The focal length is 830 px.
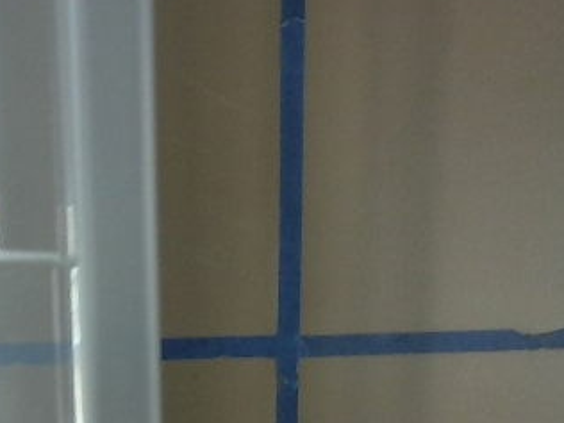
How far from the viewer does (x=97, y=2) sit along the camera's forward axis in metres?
0.32

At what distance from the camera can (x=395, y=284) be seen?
36.5 centimetres

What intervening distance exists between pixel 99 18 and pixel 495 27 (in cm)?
16.2

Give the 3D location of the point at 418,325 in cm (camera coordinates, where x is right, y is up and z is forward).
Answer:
(5.9, -5.0, 37.0)

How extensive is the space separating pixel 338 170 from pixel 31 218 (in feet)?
0.42

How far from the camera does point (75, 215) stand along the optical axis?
0.33m

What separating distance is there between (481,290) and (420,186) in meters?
0.06

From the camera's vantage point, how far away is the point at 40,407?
0.34 m

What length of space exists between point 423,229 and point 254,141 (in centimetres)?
8.3

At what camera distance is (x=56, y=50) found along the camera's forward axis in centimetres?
32.2

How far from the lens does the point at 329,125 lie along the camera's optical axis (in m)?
0.35

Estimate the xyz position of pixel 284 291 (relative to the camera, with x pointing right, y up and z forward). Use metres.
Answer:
(0.001, -0.034, 0.354)

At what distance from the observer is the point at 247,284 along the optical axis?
350mm

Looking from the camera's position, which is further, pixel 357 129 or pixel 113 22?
pixel 357 129

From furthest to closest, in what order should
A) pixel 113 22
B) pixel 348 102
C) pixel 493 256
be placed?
1. pixel 493 256
2. pixel 348 102
3. pixel 113 22

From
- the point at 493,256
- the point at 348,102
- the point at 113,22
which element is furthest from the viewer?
the point at 493,256

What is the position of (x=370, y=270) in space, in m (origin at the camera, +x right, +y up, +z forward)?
(0.038, -0.025, 0.362)

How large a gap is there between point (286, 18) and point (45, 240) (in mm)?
132

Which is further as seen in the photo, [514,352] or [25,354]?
[514,352]

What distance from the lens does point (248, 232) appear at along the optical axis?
0.35 m

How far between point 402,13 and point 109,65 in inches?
4.74

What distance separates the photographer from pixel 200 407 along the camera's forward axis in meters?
0.35

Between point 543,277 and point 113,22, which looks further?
point 543,277
